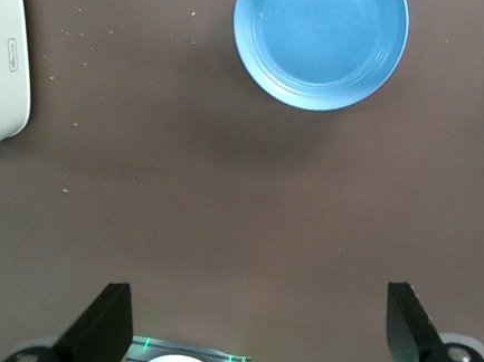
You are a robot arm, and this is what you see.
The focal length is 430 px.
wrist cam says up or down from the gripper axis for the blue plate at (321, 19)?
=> Up.
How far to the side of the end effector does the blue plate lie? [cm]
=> Right: 4.8 cm.
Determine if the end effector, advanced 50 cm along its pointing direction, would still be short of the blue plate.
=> No.
